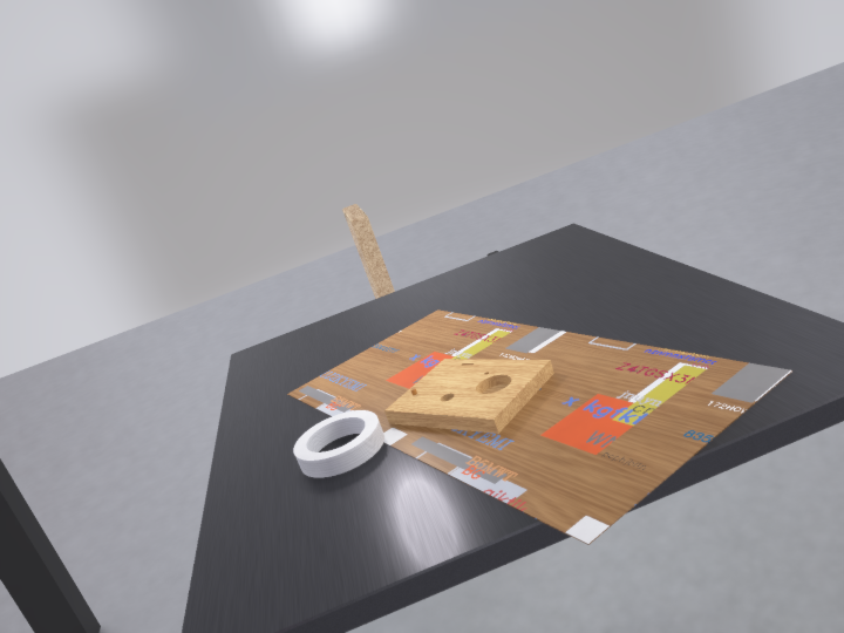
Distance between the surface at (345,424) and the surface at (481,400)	18.4 centimetres
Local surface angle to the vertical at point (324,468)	0°
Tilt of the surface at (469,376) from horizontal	0°
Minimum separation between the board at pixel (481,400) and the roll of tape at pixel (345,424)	1.4 centimetres
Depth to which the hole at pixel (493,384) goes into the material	1.4 centimetres
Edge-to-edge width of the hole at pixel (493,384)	4.5 centimetres
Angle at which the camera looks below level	18°
